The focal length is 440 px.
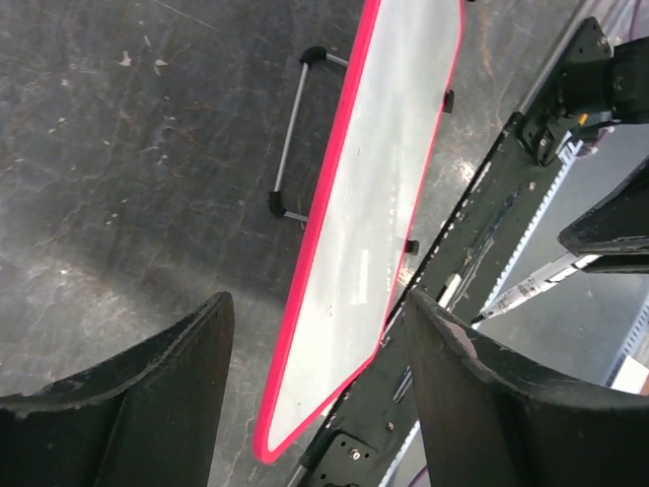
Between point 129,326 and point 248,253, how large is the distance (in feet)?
0.385

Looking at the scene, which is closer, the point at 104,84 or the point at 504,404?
the point at 504,404

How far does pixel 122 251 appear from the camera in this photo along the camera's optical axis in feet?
1.148

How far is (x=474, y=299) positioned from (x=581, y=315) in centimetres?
24.3

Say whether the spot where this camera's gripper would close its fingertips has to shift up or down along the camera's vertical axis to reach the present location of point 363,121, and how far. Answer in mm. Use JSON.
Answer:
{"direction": "up", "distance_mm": 79}

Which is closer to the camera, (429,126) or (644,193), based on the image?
(644,193)

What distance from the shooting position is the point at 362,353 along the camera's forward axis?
1.290 feet

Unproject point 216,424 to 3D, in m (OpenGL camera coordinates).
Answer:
(-0.030, -0.050, -0.120)

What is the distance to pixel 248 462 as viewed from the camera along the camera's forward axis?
43.5cm

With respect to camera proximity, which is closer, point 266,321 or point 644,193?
point 644,193

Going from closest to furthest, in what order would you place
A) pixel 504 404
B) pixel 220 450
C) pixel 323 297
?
pixel 504 404 → pixel 323 297 → pixel 220 450

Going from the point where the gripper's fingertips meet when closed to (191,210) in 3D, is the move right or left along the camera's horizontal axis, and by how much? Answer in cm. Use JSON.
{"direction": "left", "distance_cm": 11.1}

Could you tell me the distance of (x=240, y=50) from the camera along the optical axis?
37.0 centimetres

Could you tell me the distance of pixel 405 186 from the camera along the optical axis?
0.375 metres

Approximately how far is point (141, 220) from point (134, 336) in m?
0.097

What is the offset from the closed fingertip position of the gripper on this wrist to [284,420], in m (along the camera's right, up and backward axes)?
(-0.018, -0.070, -0.071)

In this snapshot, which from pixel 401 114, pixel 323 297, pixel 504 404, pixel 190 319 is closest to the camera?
pixel 504 404

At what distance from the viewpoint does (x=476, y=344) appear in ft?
0.318

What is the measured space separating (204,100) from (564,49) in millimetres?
468

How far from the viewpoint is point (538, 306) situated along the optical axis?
615mm

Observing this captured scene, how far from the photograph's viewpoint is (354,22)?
416 mm

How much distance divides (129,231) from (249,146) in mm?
124

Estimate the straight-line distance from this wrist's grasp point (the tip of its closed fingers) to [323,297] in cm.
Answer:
8.2

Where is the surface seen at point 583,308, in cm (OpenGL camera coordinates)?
(39.7, -10.1, -66.9)

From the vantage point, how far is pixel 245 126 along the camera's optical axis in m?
0.382

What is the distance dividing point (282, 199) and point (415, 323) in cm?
29.6

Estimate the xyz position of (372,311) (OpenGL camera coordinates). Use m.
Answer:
(0.042, -0.060, -0.384)
